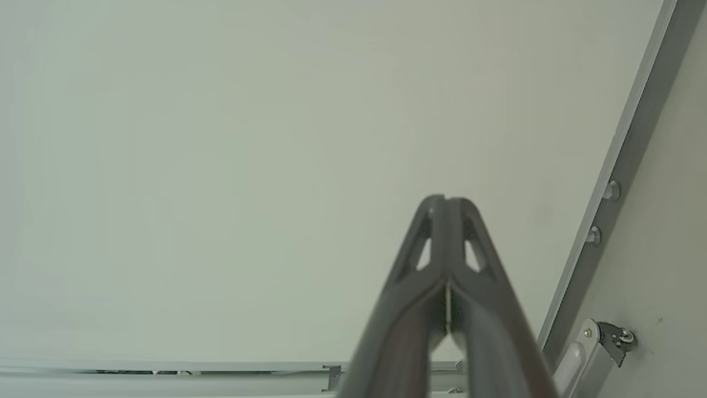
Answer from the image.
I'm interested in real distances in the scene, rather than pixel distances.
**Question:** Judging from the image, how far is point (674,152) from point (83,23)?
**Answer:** Roughly 80.5cm

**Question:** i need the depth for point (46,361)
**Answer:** Roughly 88.7cm

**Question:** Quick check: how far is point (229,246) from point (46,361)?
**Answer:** Roughly 40.4cm

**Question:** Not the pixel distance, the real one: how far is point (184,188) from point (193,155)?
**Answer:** Roughly 5.7cm

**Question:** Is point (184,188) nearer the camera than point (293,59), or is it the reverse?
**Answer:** Point (293,59)

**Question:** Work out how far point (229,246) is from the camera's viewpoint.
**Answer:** Roughly 76.7cm

